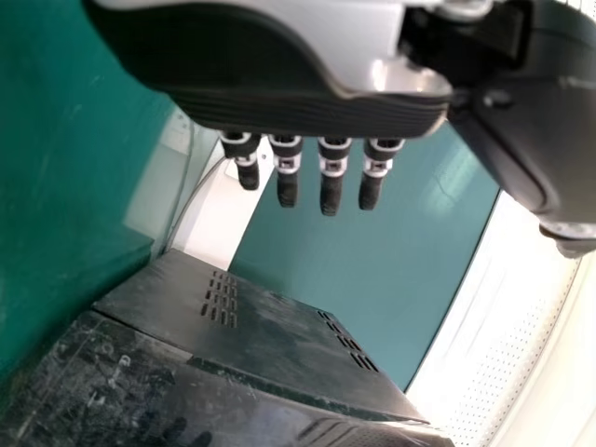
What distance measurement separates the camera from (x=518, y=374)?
2.698 ft

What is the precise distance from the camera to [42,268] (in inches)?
6.44

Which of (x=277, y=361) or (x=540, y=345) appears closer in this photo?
(x=277, y=361)

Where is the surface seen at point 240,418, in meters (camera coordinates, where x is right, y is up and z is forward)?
(-0.038, -0.120, 0.191)

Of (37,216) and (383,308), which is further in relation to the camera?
(383,308)

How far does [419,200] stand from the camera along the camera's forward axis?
2.363ft

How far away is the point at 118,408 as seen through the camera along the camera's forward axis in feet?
0.514

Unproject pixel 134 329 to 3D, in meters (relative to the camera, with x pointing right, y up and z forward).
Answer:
(-0.116, -0.079, 0.224)

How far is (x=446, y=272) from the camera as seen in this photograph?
2.454ft

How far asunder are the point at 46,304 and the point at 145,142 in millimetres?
139

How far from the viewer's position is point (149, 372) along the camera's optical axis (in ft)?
0.620

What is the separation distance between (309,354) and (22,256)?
0.863 ft

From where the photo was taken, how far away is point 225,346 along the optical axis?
270 millimetres

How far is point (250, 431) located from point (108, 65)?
0.212 metres

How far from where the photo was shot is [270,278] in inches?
26.71

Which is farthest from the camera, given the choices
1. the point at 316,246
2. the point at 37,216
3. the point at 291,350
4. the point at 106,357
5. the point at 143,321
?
the point at 316,246

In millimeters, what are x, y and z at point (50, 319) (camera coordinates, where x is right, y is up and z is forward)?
(-163, -68, 192)

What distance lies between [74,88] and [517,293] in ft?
3.067

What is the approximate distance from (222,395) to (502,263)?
0.762 metres

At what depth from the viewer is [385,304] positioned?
0.726m

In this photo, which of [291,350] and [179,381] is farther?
[291,350]

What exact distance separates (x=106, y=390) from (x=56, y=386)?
0.090 feet

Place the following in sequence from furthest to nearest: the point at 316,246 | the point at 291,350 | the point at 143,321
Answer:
the point at 316,246 → the point at 291,350 → the point at 143,321
